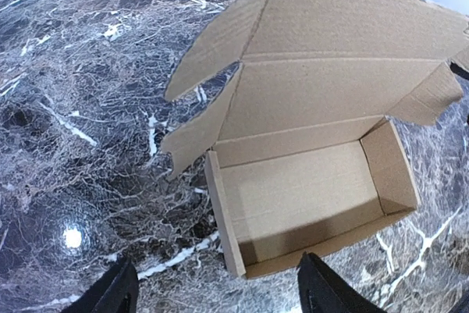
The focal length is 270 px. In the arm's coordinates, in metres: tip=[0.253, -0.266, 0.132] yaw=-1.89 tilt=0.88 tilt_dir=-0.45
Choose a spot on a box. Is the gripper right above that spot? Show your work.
Box: at (308, 173)
Where the gripper would land: (195, 259)
Gap right in the picture ≈ 0.108 m
Gap up in the picture ≈ 0.074 m
Picture right, in the arm's axes = (cos(yaw), sin(yaw)) = (cos(-1.89), sin(-1.89)) = (-0.314, -0.949)
Picture up, in the arm's axes = (-sin(yaw), cos(yaw)) = (0.949, -0.314)
Move = gap right · picture right + gap up · picture up = 0.108 · (-0.314, -0.949) + 0.074 · (0.949, -0.314) = (0.036, -0.126) m
Goal = tip + move = (0.253, -0.266) + (0.036, -0.126) = (0.289, -0.392) m
Distance to move = √(0.036² + (-0.126)²) = 0.131 m
Lined up (within 0.02 m)? 0.131 ≥ 0.02, so no
